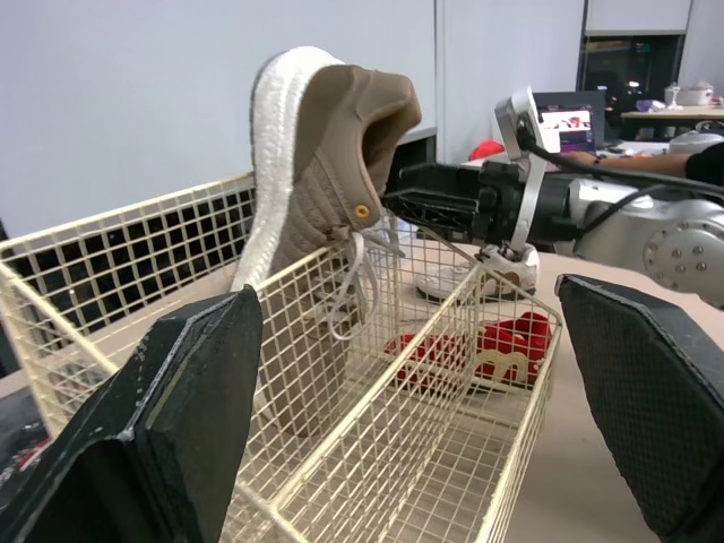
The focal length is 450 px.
What depth would a depth sensor at the camera report for point (638, 414)? Use mm. Roughly is fine.
Answer:
around 71 mm
Estimate the real-world distance between point (643, 194) and point (638, 414). Use mm. Roughly is fine.
Answer:
around 255 mm
How much distance separates the camera from point (632, 298)? Use mm. Roughly is fine.
Answer:
around 79 mm
Does point (496, 395) lie farther from the camera than point (147, 339)?
Answer:
yes
How far is point (648, 319) from where the picture was taken? Use mm. Roughly is fine.
Answer:
around 70 mm
depth of point (643, 194)
Use mm. Roughly is fine.
Answer:
around 279 mm
